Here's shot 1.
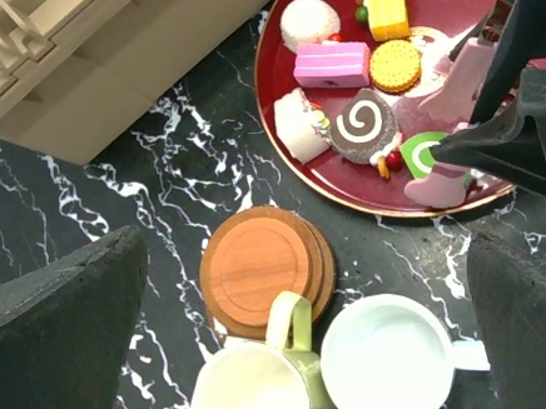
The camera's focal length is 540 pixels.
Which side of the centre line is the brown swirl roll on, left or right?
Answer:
Right
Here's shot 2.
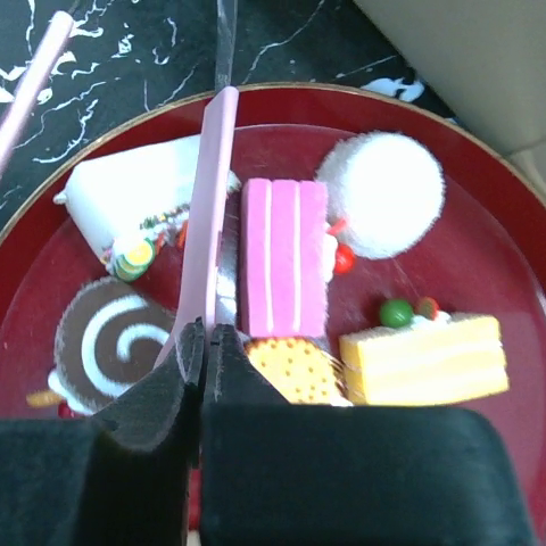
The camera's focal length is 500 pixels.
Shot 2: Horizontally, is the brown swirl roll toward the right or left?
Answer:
Left
